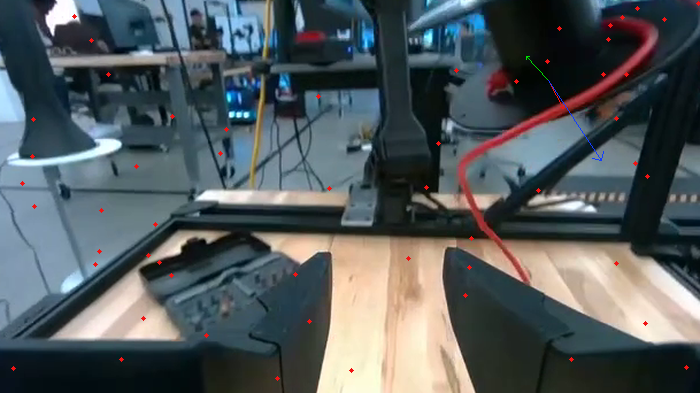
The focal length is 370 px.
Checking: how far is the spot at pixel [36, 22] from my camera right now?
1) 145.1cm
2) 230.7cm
1)
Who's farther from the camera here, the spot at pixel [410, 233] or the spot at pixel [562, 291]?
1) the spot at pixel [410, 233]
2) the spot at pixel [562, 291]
1)
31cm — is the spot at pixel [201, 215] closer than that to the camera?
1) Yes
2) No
2)
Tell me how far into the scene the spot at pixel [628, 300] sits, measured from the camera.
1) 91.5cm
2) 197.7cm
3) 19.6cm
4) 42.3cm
4)
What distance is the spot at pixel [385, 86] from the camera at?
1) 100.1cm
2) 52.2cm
2)
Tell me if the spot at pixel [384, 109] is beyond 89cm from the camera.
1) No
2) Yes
1)
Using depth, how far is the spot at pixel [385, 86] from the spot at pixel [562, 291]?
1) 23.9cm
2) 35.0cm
2)
